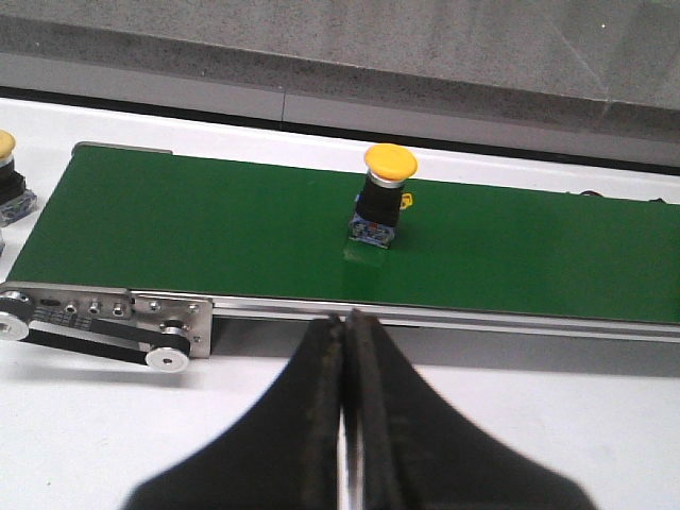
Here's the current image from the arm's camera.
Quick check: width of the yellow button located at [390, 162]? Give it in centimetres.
3.6 centimetres.
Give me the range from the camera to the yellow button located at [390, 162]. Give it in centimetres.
36.1 centimetres.
